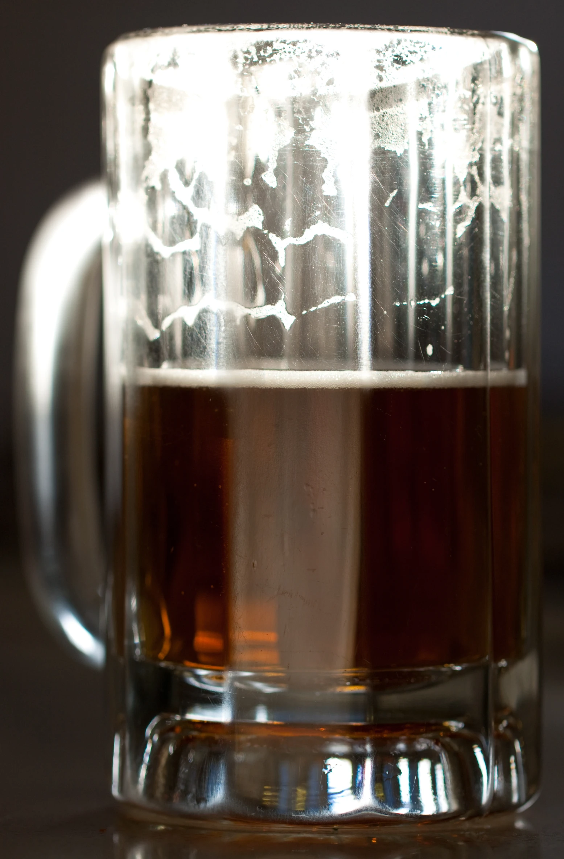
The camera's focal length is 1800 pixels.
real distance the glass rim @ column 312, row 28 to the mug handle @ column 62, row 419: 4 in.
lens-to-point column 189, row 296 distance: 13 in.
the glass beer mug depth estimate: 12 in.
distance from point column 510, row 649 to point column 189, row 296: 3 in.
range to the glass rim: 12 in.
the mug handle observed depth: 15 in.
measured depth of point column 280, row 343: 12 in.
